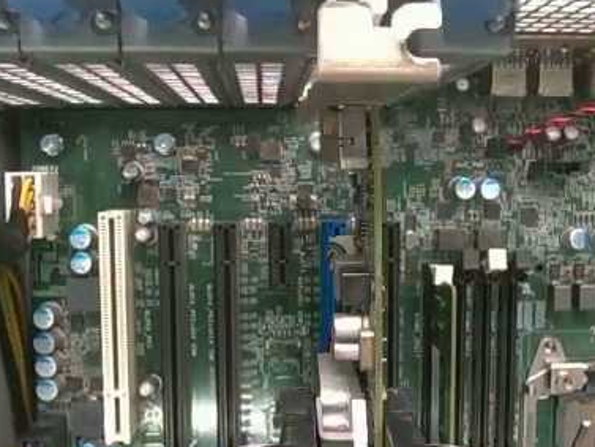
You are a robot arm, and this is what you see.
Pixel (535, 37) sits 0.203 metres from the camera.
The straight-line distance between pixel (401, 168) and pixel (496, 386) is 0.095 metres.
The image puts pixel (40, 262) at a depth of 0.236 metres.
The distance between the lens and pixel (580, 209) is 0.244 metres.
Between pixel (207, 416) and pixel (535, 37), the distance is 0.182 metres.
From where the picture was taken, pixel (516, 138) is about 0.223 metres away.
Judging by eye, pixel (401, 168) is 0.240 metres from the camera.
